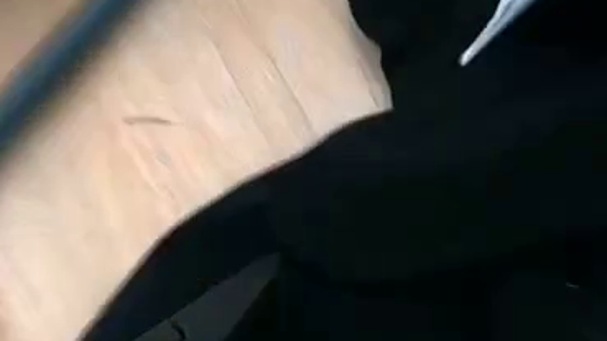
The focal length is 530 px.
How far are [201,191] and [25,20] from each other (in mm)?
82

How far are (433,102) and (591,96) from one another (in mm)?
34

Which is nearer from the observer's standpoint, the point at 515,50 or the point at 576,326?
the point at 576,326

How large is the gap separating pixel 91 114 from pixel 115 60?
18mm

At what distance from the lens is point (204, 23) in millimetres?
157

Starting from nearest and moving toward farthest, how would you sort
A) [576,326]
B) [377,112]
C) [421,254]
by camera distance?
[576,326] < [421,254] < [377,112]

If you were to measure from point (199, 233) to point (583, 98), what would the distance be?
0.09 m

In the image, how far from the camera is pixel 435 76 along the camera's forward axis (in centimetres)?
13.0

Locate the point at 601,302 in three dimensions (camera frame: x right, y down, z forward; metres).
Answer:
(0.045, 0.020, 0.077)

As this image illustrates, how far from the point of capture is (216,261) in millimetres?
125

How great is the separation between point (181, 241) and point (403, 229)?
5.3 centimetres

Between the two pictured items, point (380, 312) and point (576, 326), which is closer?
point (576, 326)

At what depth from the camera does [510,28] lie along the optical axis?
12.4 centimetres

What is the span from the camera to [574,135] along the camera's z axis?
0.11m

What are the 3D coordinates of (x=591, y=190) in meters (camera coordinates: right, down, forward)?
(0.061, 0.004, 0.108)

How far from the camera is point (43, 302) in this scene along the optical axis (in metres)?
0.14

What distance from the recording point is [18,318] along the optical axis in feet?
0.46

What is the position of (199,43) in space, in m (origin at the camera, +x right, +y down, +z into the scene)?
(-0.030, -0.037, 0.156)

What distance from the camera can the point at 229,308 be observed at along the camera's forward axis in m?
0.08

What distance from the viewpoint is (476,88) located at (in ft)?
0.41

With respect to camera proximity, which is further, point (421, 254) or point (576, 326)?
point (421, 254)

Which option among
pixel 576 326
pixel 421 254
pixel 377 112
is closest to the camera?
pixel 576 326

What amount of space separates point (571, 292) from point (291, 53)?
3.85 inches
